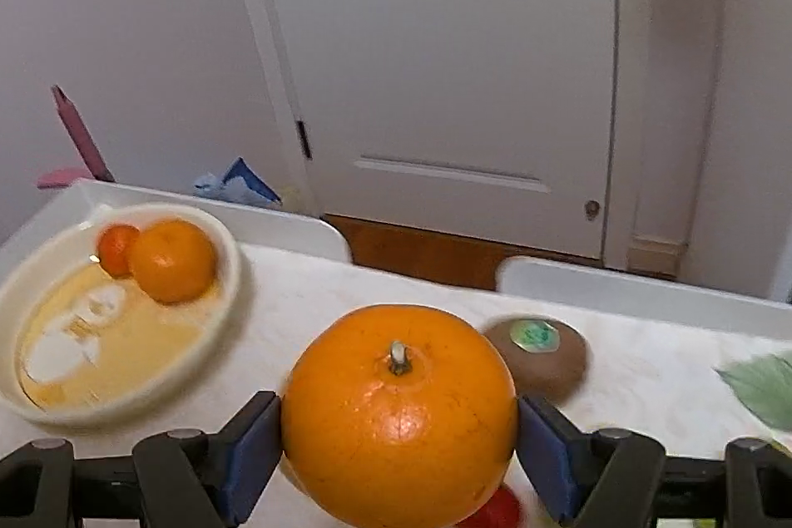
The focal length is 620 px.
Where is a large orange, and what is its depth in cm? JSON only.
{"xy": [397, 415], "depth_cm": 11.7}
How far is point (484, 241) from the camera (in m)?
1.544
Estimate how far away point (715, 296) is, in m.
0.305
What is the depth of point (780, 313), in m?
0.293
